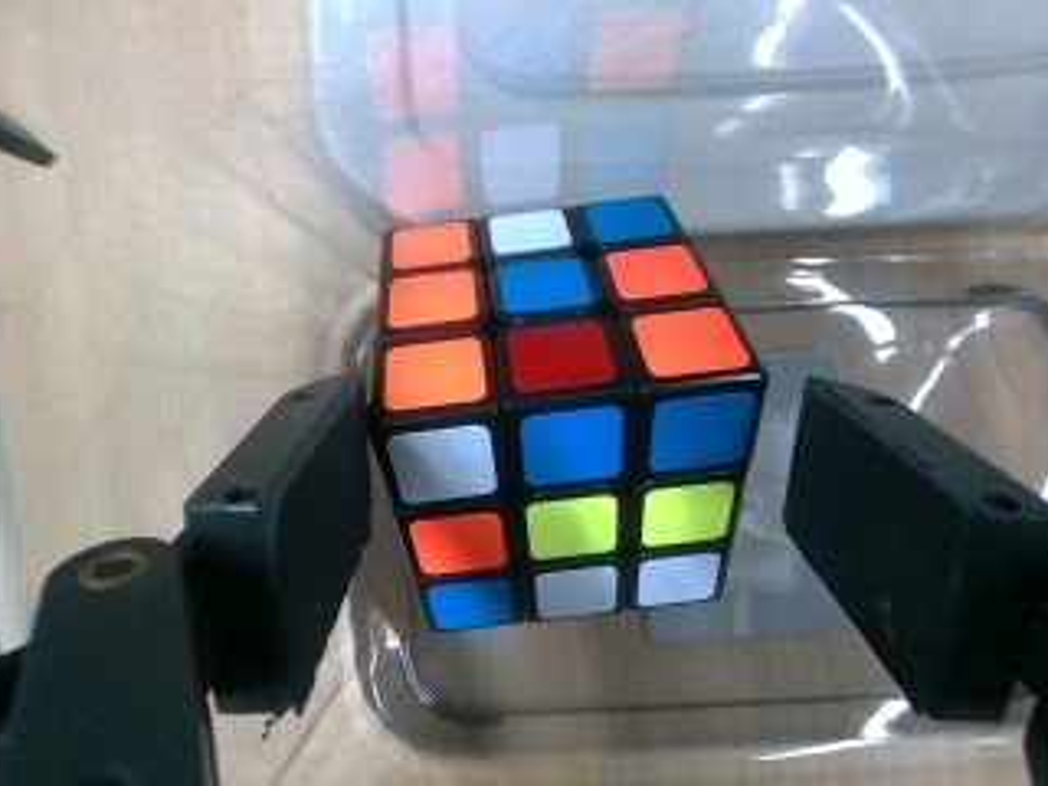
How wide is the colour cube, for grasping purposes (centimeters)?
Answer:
4.4 cm
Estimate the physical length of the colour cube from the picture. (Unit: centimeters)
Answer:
6.6 cm
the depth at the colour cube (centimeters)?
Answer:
8.0 cm
